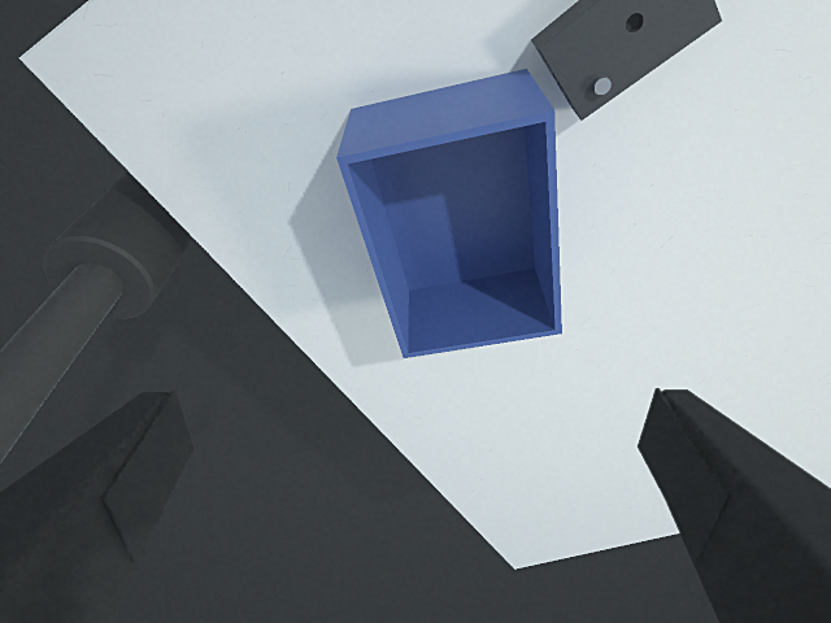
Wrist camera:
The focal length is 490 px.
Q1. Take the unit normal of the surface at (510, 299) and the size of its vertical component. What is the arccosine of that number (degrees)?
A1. 90

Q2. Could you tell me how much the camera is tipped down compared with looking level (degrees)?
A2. 50

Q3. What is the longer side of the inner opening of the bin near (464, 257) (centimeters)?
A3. 16.1

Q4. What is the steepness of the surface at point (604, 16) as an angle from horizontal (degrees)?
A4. 0

